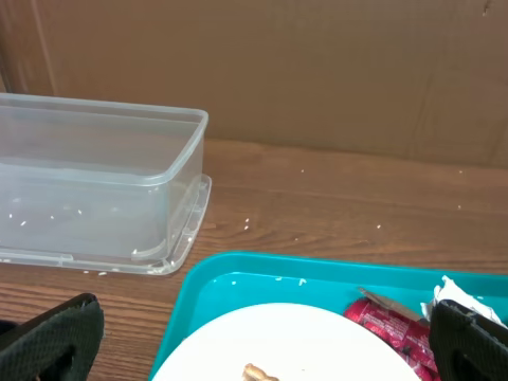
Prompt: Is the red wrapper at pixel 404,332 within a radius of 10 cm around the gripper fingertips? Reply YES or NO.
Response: NO

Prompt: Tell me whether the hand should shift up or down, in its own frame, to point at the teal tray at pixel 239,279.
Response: Down

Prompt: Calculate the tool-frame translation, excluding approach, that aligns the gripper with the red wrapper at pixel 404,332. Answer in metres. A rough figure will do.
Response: Right by 0.11 m, then down by 0.15 m

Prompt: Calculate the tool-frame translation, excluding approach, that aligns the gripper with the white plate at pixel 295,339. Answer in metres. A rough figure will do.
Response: Right by 0.02 m, then down by 0.14 m

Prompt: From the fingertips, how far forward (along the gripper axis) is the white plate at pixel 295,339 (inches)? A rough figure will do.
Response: 5 in

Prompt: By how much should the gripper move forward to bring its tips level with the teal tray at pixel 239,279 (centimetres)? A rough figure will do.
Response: 19 cm

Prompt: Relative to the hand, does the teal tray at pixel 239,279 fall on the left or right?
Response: Left

